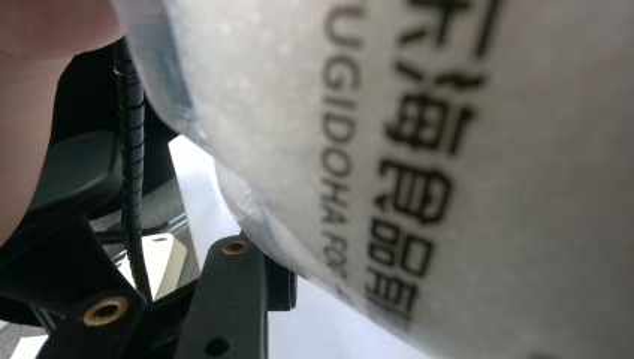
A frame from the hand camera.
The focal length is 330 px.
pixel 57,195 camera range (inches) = 8.9
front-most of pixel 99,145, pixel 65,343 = pixel 65,343
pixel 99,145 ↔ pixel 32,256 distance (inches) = 4.2
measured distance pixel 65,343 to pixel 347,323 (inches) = 6.3
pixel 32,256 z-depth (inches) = 10.5
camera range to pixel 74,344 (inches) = 2.5
